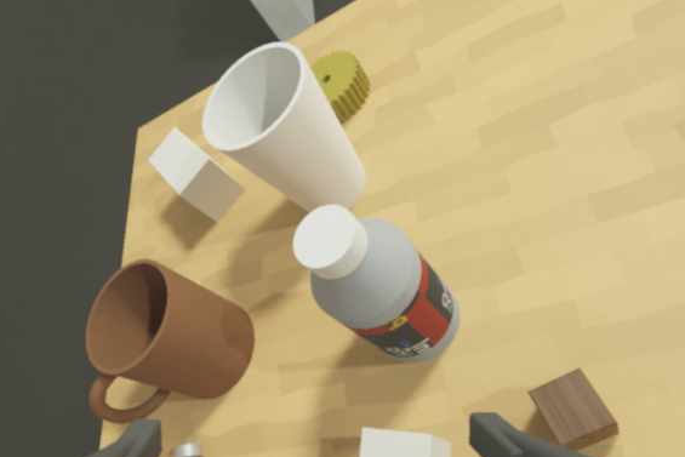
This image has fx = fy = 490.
Tell me the sideways distance I'd have to cover to line up with the gear. I need it in cm. No need to be exact. Digits only. Count left as positive.
-4
how far left or right do the fingers have to go to be in line with pixel 673,412
I need it in cm. No need to be exact. Digits only. Positive means left.
-17
Tell me the sideways distance I'd have to cover to line up with the bottle. I need it in cm. No need to be exact. Digits only. Count left as positive.
-3
Shift the hand to face pixel 176,210: how much over and up or down, in cm? No need to be exact. Digits only. Count left and down as positive.
[+11, -8]
